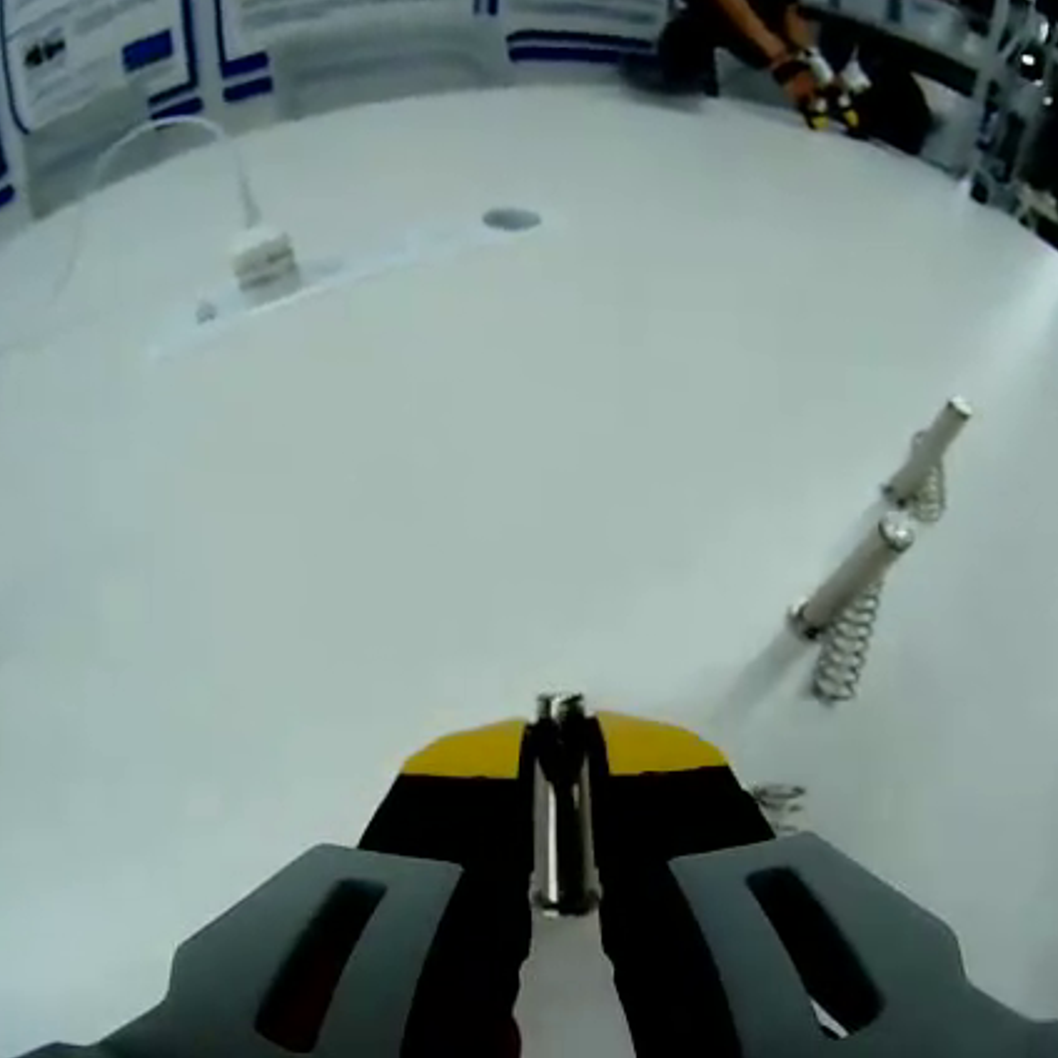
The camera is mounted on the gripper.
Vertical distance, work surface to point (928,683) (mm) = 0
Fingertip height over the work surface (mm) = 25
